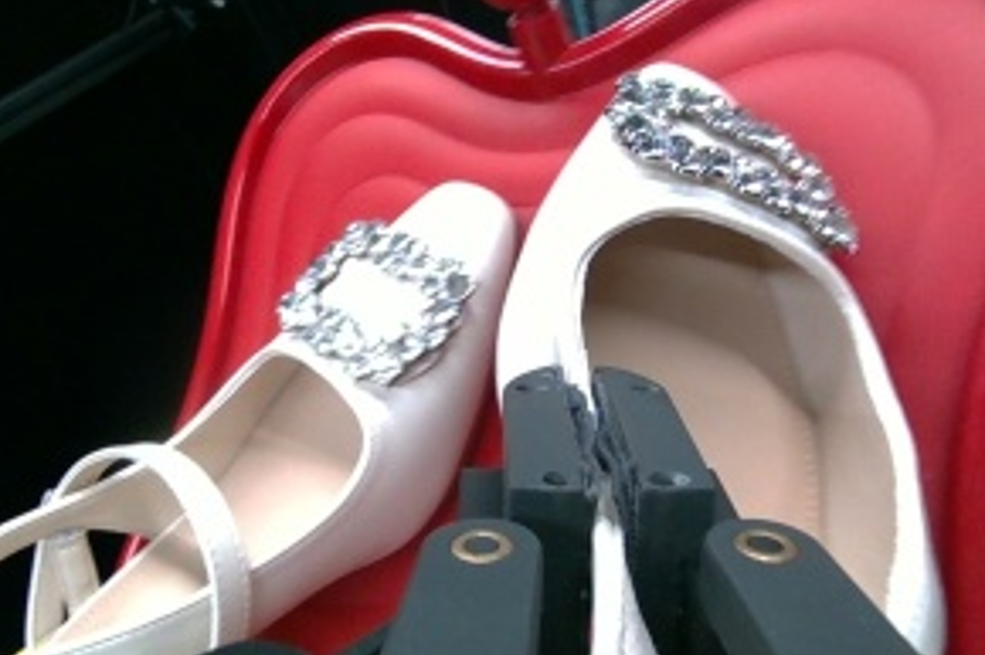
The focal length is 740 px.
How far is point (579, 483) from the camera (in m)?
0.082
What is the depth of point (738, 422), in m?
0.174
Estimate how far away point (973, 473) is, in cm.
15.1
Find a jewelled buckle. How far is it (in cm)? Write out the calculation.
Location: (371, 307)
Edge pixels: (335, 362), (418, 242)
Span in the image = sqrt((418 - 335)^2 + (362 - 242)^2) = 146 px
Physical span ≈ 4.0 cm
Depth = focal length * physical span / span in the image = 740 * 4.0 / 146 = 20.3 cm
